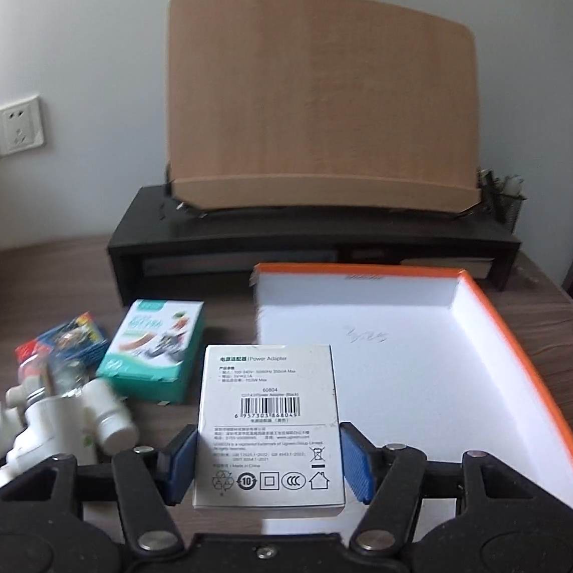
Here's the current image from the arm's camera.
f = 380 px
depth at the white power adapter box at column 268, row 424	13.5 cm
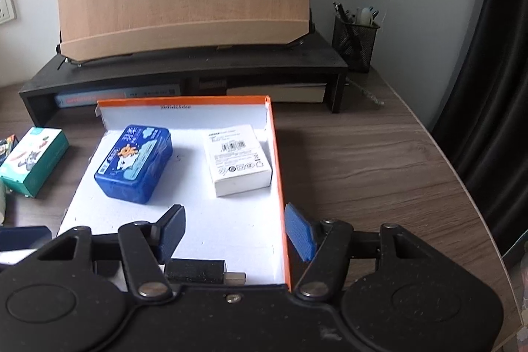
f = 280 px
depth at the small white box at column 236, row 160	27.7 cm
